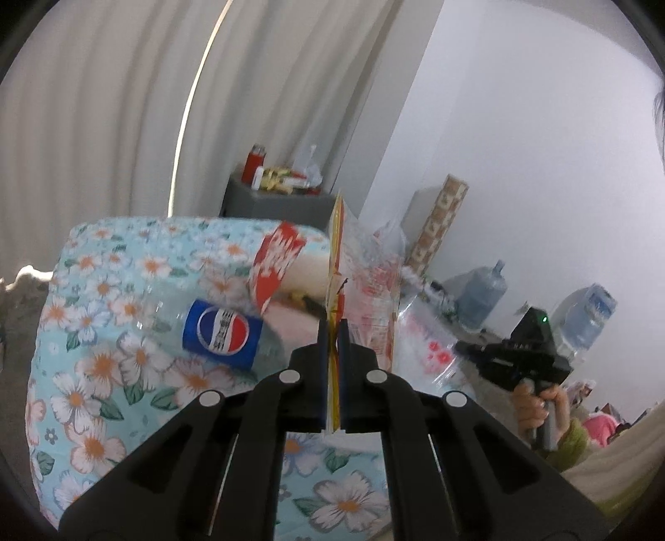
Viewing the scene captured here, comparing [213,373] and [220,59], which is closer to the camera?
[213,373]

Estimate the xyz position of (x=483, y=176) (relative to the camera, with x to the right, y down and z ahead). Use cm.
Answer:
(102.0, -61.2, 145.9)

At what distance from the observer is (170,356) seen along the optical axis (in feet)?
0.747

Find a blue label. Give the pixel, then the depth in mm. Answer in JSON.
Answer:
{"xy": [222, 333], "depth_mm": 226}

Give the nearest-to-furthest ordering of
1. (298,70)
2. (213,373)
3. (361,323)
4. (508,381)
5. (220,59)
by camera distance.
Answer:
1. (361,323)
2. (213,373)
3. (508,381)
4. (220,59)
5. (298,70)

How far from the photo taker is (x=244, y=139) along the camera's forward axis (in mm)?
1138

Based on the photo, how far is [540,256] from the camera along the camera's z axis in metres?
1.281

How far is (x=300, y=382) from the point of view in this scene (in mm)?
78

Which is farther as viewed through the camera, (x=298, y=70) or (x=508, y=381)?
(x=298, y=70)

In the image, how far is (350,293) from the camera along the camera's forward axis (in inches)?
5.55

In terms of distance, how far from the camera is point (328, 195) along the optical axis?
145.9 cm

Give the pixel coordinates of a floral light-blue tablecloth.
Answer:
(96, 375)

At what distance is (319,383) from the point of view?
80 millimetres

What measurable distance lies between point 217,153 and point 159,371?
42.82 inches

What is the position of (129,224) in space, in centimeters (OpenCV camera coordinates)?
(-41.7, -8.4, 39.4)

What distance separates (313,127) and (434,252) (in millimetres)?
1161

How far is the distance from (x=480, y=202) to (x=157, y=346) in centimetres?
183.4

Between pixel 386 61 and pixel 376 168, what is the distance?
73.8 cm

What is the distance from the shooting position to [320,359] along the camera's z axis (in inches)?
3.61
